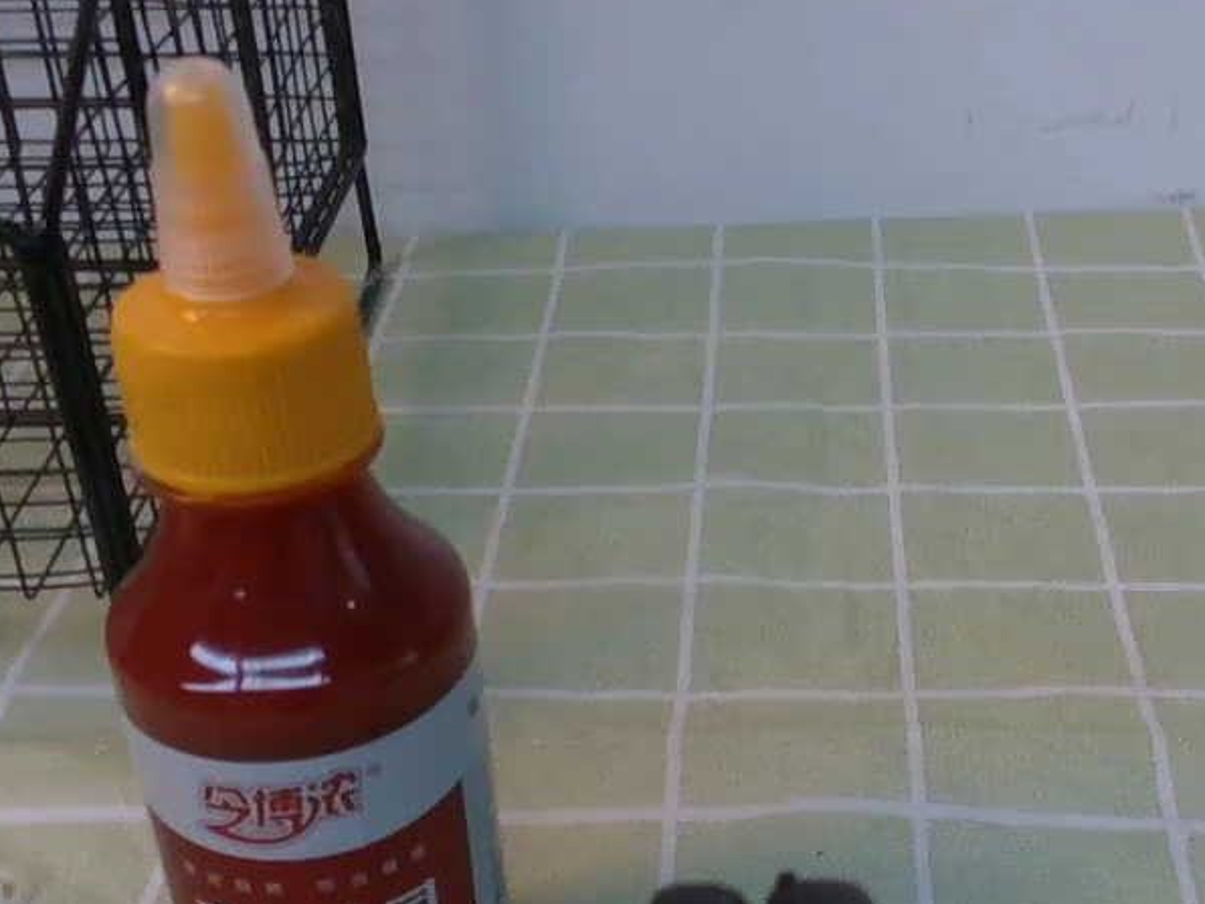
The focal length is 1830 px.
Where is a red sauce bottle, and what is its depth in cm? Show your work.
Position in the image: (288, 625)
Edge pixels: (110, 658), (461, 569)
Apparent size = √((461 − 110)² + (658 − 569)²) = 362 px
Real size ≈ 5.0 cm
Depth = focal length × real size ÷ apparent size = 1830 × 5.0 ÷ 362 = 25.3 cm
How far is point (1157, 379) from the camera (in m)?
0.527
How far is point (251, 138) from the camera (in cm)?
23.3
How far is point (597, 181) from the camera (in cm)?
62.8
